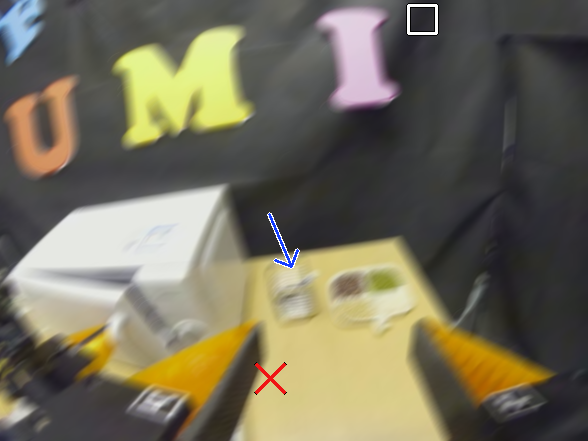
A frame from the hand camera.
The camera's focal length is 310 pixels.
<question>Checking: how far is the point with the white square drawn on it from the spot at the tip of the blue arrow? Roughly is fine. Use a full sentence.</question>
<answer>The point with the white square drawn on it and the spot at the tip of the blue arrow are 801 mm apart.</answer>
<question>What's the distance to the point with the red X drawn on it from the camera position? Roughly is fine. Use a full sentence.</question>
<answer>In camera coordinates, the point with the red X drawn on it has a depth of 470 mm.</answer>
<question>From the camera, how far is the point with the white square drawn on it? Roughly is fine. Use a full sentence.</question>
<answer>The point with the white square drawn on it sits 560 mm from the camera.</answer>
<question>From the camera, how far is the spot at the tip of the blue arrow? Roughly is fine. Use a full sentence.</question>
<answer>In this image, the depth of the spot at the tip of the blue arrow is roughly 714 mm.</answer>
